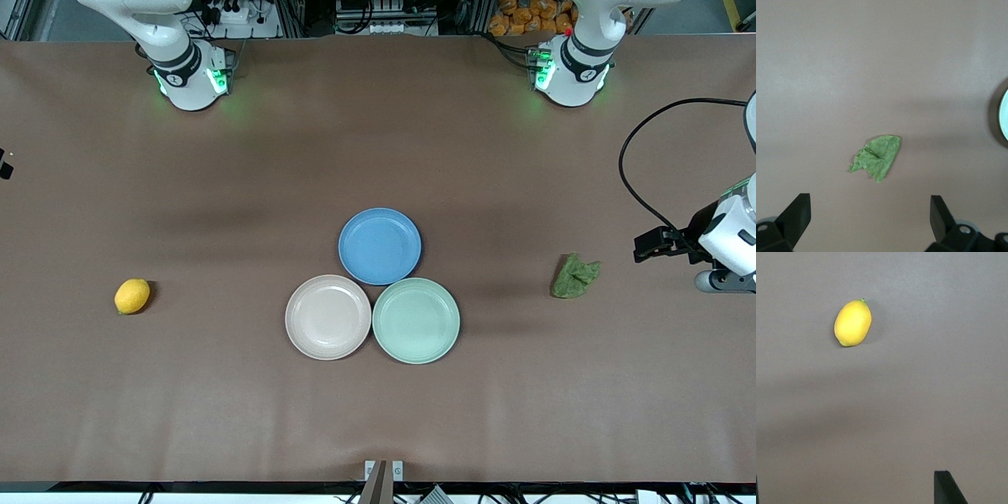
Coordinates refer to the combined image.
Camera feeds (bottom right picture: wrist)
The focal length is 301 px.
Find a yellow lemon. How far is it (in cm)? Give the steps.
Position in the image: (853, 323)
Edge pixels: (834, 332), (871, 314)
Span in pixels = √((871 - 834)² + (332 - 314)²) = 41 px
True span ≈ 7.5 cm
Distance from the camera = focal length · true span / span in pixels = 301 · 7.5 / 41 = 55.1 cm
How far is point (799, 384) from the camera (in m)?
0.603
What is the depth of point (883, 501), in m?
0.643
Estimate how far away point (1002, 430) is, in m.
0.613
